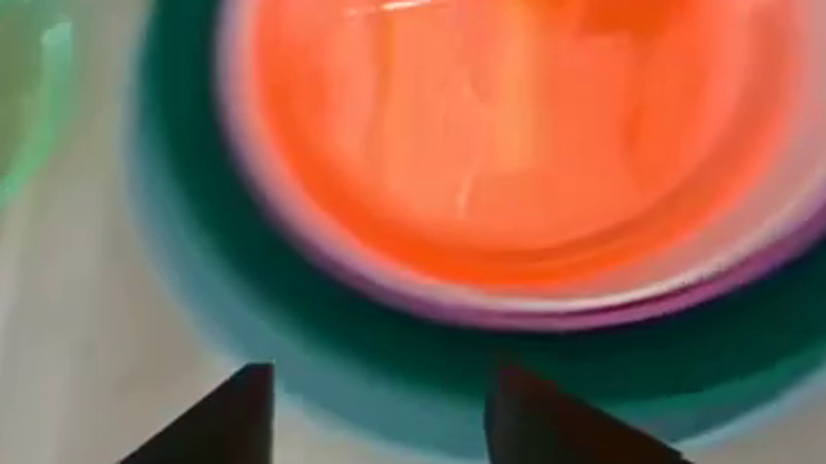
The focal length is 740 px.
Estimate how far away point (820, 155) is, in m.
0.171
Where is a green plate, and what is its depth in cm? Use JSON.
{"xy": [679, 371], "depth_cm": 17.3}
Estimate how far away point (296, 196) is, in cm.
21.5
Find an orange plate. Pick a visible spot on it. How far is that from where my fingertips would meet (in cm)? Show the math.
Where the fingertips would meet: at (377, 393), depth ≈ 11.0 cm
Orange plate: at (513, 55), depth ≈ 22.2 cm
Ahead = object depth − fingertip depth = 22.2 − 11.0 = 11.2 cm
Right of the fingertips ≈ 5.1 cm
Down from the fingertips ≈ -8.2 cm
Total distance = √(ahead² + right² + down²) = √(11.2² + 5.1² + (-8.2)²) = 14.8 cm
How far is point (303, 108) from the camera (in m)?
0.224
